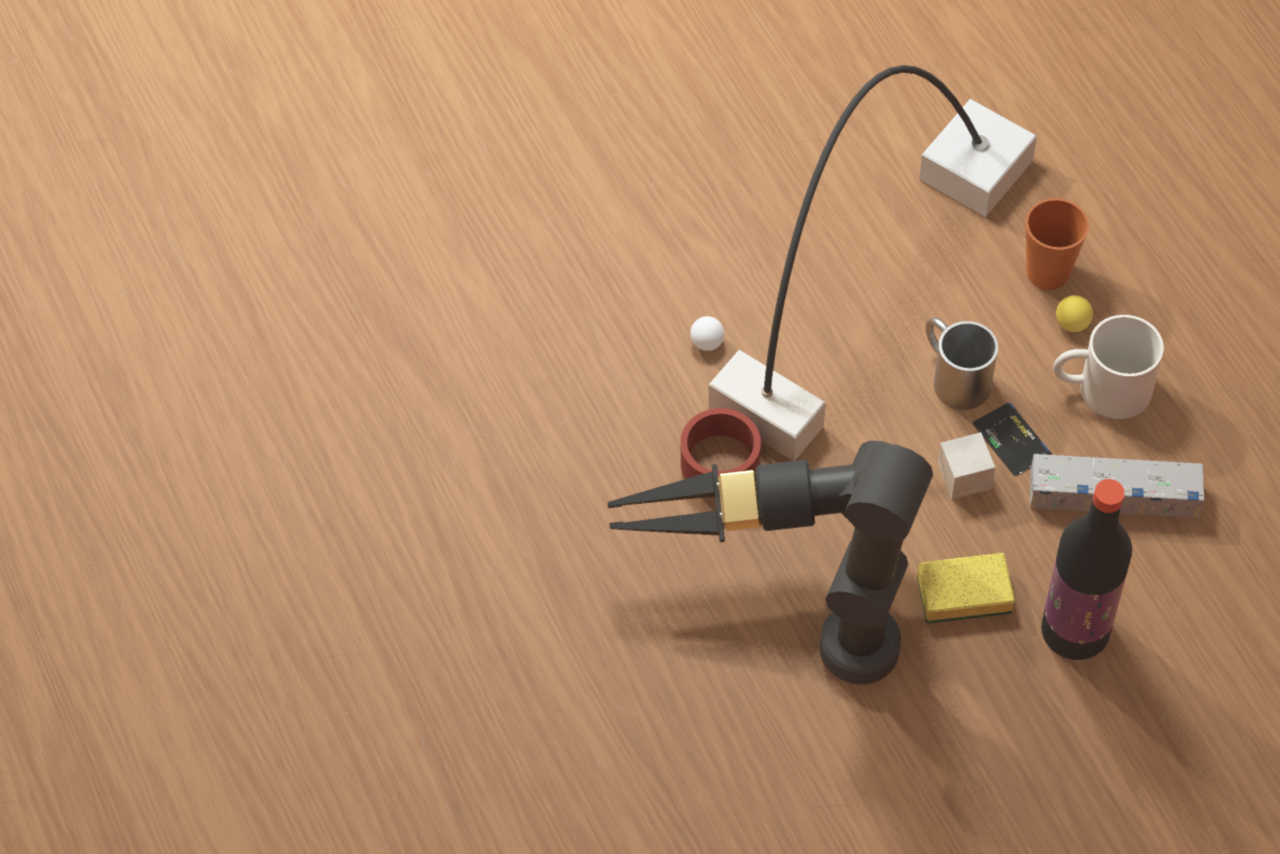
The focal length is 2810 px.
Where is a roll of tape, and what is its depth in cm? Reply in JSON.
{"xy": [719, 427], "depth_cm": 322.5}
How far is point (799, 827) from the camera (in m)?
2.983
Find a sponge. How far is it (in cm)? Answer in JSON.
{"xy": [965, 588], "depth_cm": 309.7}
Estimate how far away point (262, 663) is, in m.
3.096
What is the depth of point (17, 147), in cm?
347.7
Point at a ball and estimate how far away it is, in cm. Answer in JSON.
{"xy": [707, 333], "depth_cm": 327.0}
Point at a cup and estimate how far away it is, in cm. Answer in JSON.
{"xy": [1053, 241], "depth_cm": 334.1}
